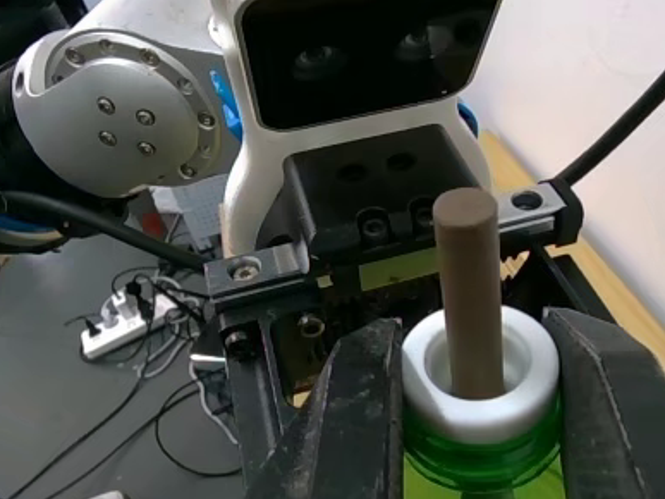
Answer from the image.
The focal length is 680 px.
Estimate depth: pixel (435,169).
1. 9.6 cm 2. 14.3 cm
2
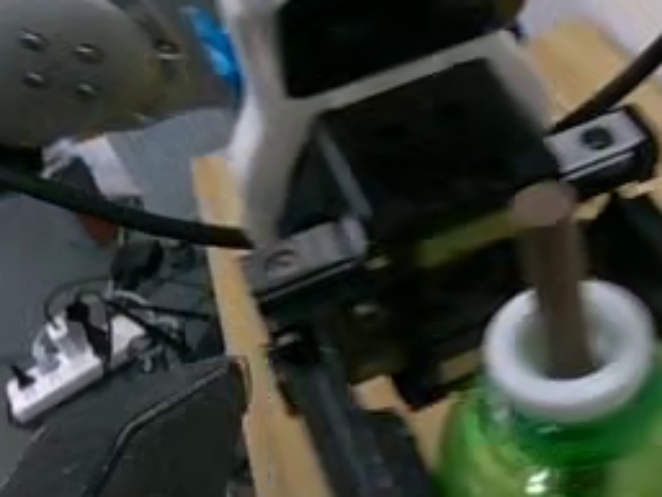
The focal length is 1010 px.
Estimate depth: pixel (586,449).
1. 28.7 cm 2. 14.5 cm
2
